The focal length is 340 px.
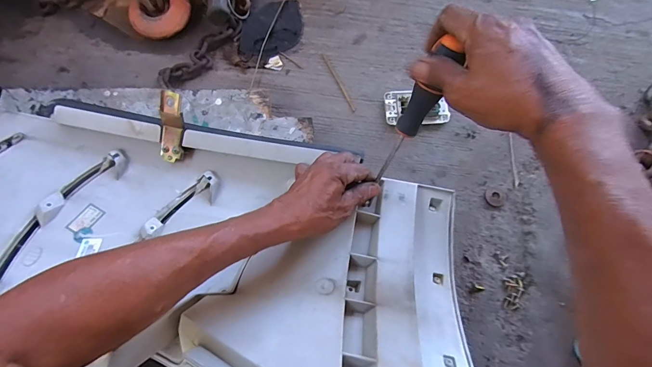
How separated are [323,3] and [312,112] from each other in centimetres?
22.8

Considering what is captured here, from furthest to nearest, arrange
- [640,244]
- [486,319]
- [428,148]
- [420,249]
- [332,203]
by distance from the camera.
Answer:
1. [428,148]
2. [486,319]
3. [420,249]
4. [332,203]
5. [640,244]

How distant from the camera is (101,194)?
0.44 m

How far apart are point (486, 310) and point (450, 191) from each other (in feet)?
0.67

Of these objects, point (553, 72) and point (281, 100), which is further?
point (281, 100)

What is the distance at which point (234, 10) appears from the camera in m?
0.64

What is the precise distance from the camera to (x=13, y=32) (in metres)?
0.62

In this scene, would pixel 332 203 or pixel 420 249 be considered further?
pixel 420 249

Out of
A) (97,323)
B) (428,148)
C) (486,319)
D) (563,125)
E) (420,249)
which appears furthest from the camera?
(428,148)

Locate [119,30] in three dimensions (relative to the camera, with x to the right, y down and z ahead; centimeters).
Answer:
(-38.2, -28.4, 63.8)

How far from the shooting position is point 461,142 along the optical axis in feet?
1.99

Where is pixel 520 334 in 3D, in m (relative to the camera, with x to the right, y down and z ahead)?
(0.294, 0.229, 0.520)

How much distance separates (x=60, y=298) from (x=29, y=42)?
2.033ft

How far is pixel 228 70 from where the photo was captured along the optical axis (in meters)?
0.63

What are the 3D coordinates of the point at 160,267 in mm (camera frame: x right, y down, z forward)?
(-136, 69, 283)

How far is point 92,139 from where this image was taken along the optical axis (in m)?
0.46

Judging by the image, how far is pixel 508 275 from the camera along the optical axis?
541mm

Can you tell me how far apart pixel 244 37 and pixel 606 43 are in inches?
26.72

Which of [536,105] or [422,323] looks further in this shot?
[422,323]

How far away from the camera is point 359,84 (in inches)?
24.82

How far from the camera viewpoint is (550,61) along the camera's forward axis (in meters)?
0.23

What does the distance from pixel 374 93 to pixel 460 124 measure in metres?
0.16

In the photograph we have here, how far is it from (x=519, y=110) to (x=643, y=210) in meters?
0.09
